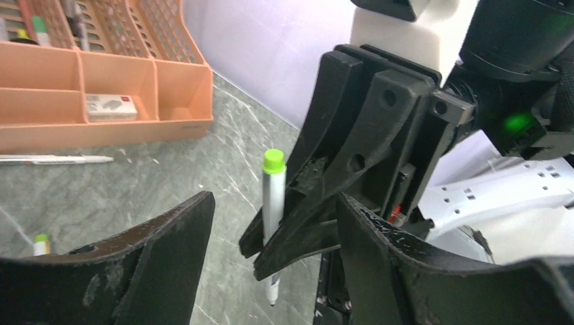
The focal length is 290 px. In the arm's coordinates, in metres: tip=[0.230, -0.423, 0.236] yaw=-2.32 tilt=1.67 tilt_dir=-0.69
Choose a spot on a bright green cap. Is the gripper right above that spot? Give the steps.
Bright green cap: pixel (273, 158)
Where the gripper would land: (274, 198)
Error right in the picture ≈ -0.015 m
Error up in the picture ≈ -0.002 m
Picture right, in the arm's axes = (cos(yaw), sin(yaw)) = (cos(-2.32), sin(-2.32)) = (-0.681, -0.732)
Picture up, in the arm's axes = (-sin(yaw), cos(yaw)) = (0.732, -0.681)
Move = error right × picture right + error up × picture up = -0.015 × (-0.681, -0.732) + (-0.002) × (0.732, -0.681) = (0.009, 0.012) m
Target = tip + move = (0.230, -0.423) + (0.009, 0.012) = (0.239, -0.411) m
Distance to move = √(0.009² + 0.012²) = 0.015 m
Lined up (within 0.02 m)? 0.015 < 0.02, so yes
